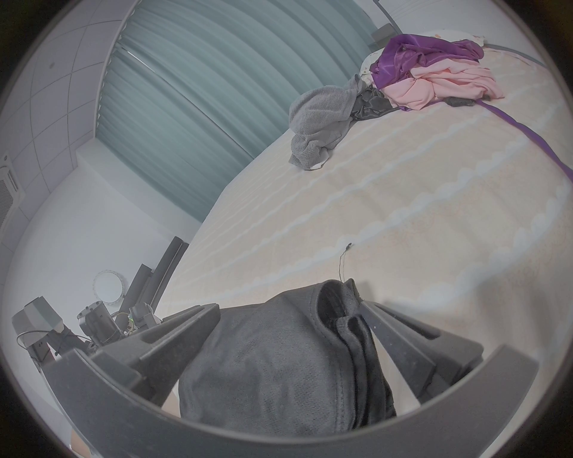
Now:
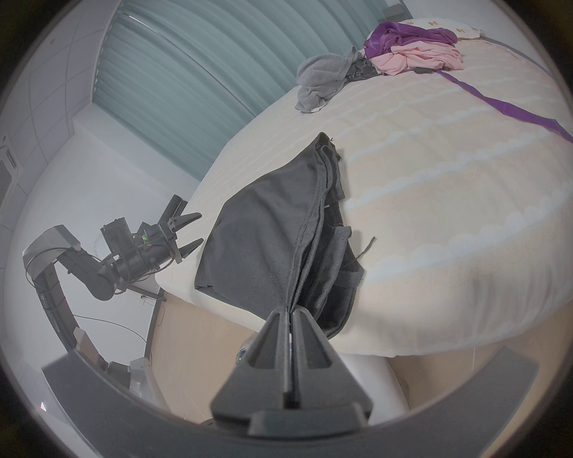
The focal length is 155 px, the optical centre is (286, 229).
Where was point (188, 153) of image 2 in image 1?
[189, 195]
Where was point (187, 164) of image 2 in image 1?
[188, 206]
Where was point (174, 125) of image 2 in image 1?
[174, 168]
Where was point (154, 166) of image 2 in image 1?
[155, 207]
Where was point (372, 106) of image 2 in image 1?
[410, 172]
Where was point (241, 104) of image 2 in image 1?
[238, 147]
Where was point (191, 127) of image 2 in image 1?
[190, 170]
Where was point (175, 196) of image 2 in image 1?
[175, 238]
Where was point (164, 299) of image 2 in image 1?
hidden
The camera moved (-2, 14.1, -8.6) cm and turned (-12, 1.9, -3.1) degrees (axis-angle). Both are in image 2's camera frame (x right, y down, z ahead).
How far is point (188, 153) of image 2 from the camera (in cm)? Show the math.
Same point in image 1: (189, 195)
Lens distortion: too large to triangulate
Depth ≈ 193.7 cm
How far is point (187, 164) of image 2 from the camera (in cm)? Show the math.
Same point in image 1: (188, 206)
Lens distortion: too large to triangulate
Depth ≈ 212.8 cm
